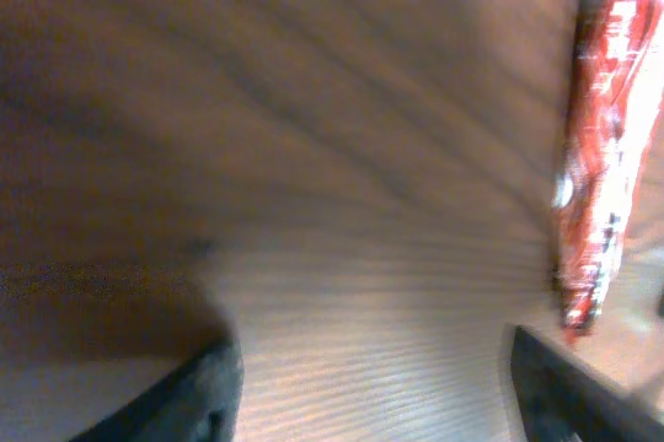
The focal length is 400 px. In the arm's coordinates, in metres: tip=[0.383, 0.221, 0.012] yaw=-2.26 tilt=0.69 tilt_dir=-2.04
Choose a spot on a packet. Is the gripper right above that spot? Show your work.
Packet: pixel (610, 147)
Spot straight below the gripper: (311, 326)
Offset right in the picture ≈ 0.142 m
Offset up in the picture ≈ 0.042 m
Picture right, in the arm's axes = (cos(yaw), sin(yaw)) = (cos(-2.26), sin(-2.26)) = (-0.636, -0.772)
Picture up, in the arm's axes = (-sin(yaw), cos(yaw)) = (0.772, -0.636)
Move = offset right * picture right + offset up * picture up = 0.142 * (-0.636, -0.772) + 0.042 * (0.772, -0.636) = (-0.058, -0.136) m
Target = tip + move = (0.383, 0.221) + (-0.058, -0.136) = (0.325, 0.085) m
Length of the move = sqrt((-0.058)^2 + (-0.136)^2) = 0.148 m
Lined up (within 0.02 m)? 0.148 >= 0.02, so no
